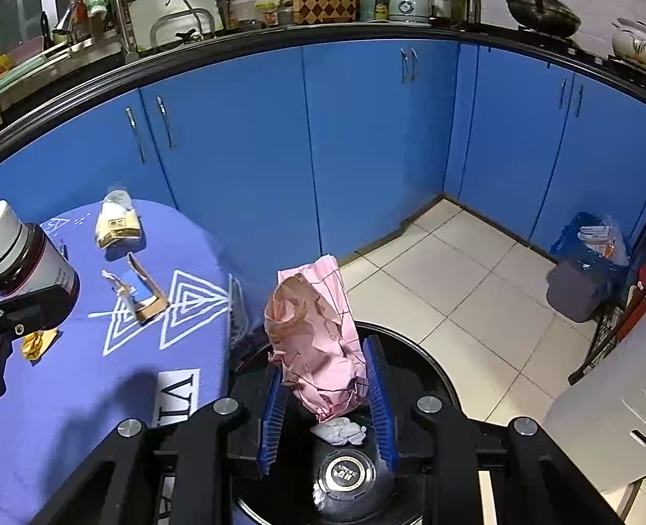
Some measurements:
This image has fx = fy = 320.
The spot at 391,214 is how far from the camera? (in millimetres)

1166 mm.

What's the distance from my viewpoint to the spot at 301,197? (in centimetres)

86.7 cm.

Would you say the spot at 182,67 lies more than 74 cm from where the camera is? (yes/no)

No.

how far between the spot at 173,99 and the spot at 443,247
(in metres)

1.044 m.

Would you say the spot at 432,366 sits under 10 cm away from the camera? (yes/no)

No.

